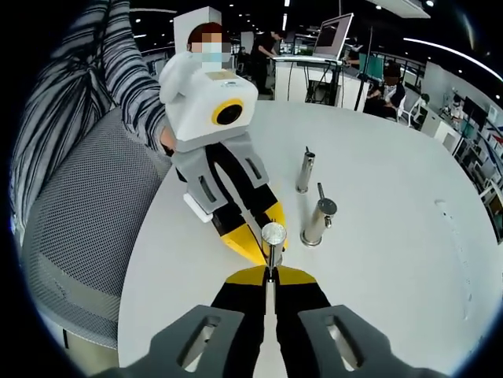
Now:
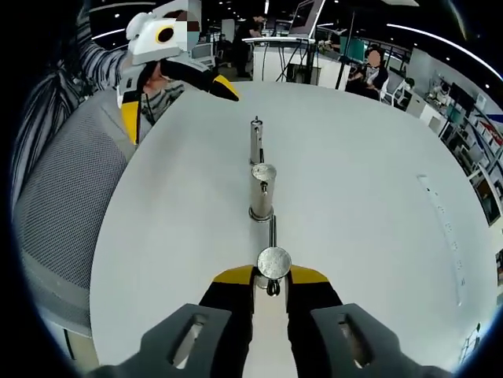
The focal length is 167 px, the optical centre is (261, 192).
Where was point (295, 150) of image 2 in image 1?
[334, 178]
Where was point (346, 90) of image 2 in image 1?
[367, 110]
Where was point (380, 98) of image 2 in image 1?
[398, 117]
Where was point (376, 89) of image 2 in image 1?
[394, 107]
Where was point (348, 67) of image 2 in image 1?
[367, 84]
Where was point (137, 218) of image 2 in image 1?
[183, 236]
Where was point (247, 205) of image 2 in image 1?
[297, 230]
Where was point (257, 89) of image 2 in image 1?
[290, 110]
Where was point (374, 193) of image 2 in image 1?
[399, 219]
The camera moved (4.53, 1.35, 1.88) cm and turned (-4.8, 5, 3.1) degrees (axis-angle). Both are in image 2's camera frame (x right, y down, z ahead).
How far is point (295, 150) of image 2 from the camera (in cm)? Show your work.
Same point in image 1: (334, 178)
Lens distortion: too large to triangulate
Estimated depth: about 25.2 cm
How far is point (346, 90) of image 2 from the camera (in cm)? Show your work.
Same point in image 1: (367, 110)
Lens distortion: too large to triangulate
Estimated depth: about 173.3 cm
